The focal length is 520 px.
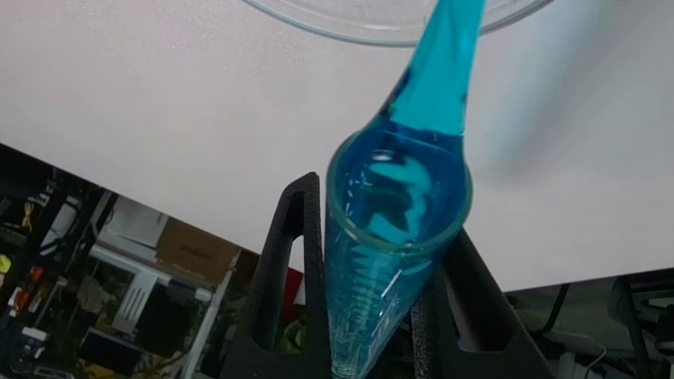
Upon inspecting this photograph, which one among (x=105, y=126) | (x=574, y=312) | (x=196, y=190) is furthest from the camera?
(x=574, y=312)

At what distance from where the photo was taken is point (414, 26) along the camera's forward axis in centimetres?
10.9

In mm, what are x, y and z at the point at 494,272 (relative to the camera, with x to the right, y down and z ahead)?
(98, 52, 327)

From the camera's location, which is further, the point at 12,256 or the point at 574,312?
the point at 574,312

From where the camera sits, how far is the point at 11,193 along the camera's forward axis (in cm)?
166.1

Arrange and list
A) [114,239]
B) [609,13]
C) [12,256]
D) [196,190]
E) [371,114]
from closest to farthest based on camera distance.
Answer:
[609,13] → [371,114] → [196,190] → [12,256] → [114,239]

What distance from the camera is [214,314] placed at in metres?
2.913

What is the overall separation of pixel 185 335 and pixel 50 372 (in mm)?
693

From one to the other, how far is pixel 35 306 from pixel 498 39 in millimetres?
2334

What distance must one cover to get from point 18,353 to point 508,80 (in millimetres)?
2918

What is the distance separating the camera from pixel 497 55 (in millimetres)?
163

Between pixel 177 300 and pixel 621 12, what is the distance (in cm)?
297.0

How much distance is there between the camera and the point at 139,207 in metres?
2.705

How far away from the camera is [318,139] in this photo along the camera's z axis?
24.7cm

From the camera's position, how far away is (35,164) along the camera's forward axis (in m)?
1.649

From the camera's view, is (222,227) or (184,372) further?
(184,372)

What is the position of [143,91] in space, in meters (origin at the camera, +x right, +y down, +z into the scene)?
(-0.099, -0.050, 0.263)

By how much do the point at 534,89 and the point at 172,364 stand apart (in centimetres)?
294.7

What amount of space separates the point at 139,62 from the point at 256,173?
0.097m

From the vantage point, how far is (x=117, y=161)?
0.379 metres

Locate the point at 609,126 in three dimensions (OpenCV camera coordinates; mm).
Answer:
(89, -21, 174)

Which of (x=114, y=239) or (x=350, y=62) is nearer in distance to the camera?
(x=350, y=62)

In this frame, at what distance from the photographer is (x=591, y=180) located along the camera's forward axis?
8.05 inches
